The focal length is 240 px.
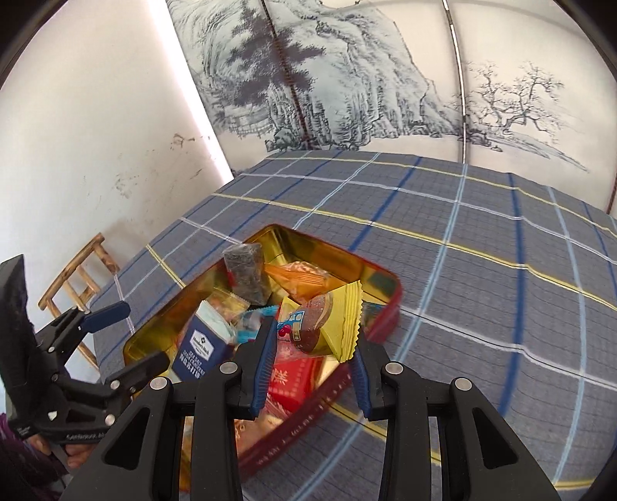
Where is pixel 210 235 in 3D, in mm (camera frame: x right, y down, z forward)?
(-181, -48, 405)

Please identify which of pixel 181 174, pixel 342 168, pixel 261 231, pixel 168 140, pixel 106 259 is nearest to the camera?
pixel 261 231

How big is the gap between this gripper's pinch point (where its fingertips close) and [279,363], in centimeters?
7.9

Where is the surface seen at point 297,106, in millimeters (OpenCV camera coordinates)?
(-39, -501, 648)

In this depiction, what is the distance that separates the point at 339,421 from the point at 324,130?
0.751 meters

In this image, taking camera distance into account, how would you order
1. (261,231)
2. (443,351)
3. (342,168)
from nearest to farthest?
(443,351) → (261,231) → (342,168)

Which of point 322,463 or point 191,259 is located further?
point 191,259

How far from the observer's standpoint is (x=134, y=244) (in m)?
0.852

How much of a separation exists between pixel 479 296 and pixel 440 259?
66mm

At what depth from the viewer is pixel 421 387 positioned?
0.202 ft

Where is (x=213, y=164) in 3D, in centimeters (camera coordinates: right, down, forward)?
(-48.0, -48.4, 104.9)

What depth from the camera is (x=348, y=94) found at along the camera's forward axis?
54.6cm

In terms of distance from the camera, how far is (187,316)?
241mm

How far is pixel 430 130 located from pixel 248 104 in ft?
2.073

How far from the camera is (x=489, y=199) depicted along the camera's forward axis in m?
0.296

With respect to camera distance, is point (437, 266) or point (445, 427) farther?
point (437, 266)

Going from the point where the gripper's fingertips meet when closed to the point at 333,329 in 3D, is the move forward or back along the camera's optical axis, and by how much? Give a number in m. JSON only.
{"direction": "back", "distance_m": 0.032}

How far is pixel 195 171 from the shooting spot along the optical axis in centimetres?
99.1

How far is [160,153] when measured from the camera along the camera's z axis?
826mm

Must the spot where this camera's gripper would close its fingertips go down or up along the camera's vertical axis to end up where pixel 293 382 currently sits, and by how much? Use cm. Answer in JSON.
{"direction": "down", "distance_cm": 5.8}

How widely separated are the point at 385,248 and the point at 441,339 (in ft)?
0.429

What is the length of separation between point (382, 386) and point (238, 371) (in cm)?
4.8

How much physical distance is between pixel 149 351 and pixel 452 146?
746 mm

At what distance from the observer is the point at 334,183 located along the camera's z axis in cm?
43.5

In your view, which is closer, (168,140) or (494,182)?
(494,182)

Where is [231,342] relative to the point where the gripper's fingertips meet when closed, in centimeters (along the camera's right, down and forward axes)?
(-5.9, 2.4, 3.4)

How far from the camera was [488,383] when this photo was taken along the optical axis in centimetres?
13.2
